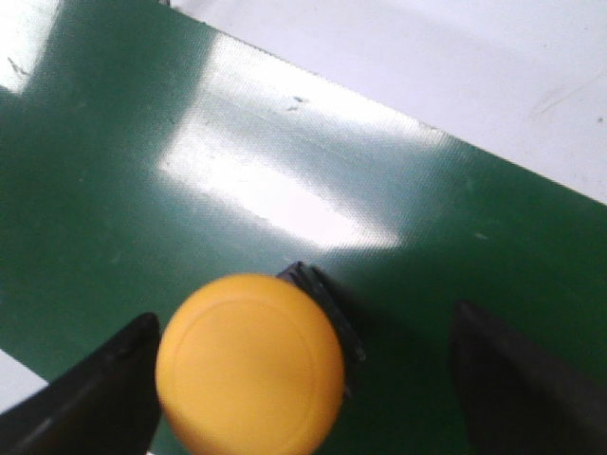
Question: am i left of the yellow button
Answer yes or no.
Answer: no

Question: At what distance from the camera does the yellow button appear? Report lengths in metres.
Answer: 0.087

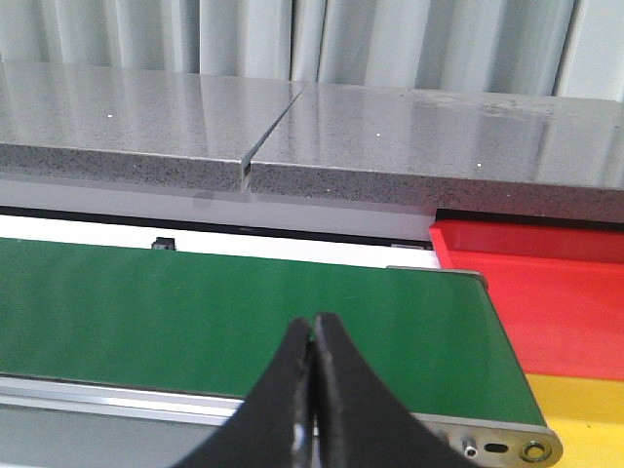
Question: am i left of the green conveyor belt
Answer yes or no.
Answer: no

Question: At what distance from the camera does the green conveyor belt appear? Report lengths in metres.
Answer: 0.315

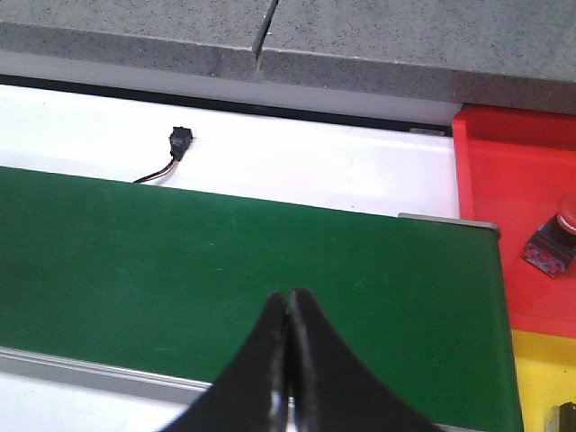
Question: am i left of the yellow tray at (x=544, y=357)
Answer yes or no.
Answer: yes

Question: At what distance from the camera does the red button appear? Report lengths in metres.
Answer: 0.355

